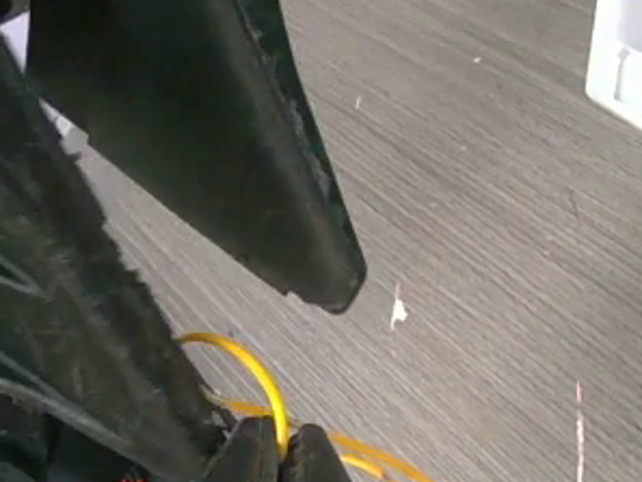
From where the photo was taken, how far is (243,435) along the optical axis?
13.0cm

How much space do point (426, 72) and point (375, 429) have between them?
181mm

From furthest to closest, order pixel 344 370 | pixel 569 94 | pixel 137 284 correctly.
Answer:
pixel 344 370, pixel 569 94, pixel 137 284

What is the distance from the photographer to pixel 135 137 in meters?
0.167

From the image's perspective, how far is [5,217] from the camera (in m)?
0.117

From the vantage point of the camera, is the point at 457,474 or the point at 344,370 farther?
the point at 344,370

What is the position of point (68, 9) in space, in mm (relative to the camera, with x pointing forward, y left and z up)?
(159, 42, 38)

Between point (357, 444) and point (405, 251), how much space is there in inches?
3.74

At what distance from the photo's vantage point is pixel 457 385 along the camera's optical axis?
16.26 inches

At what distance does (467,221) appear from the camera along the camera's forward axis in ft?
1.435

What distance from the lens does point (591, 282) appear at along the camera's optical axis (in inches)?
15.38

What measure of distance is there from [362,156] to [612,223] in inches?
5.66

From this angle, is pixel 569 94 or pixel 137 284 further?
pixel 569 94

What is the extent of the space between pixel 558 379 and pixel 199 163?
0.264 m

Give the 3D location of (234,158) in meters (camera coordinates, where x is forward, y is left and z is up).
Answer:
(0.157, 0.014, 0.013)

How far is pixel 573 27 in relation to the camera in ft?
1.431

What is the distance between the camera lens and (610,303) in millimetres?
383

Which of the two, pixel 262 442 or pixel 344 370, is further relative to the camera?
pixel 344 370

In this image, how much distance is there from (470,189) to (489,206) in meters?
0.014

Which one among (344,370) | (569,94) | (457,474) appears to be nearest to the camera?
(457,474)

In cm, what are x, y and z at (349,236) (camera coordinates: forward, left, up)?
(15.8, -0.5, 0.0)

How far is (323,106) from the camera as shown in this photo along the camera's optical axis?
1.701 feet

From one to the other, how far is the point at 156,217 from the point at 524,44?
247 mm
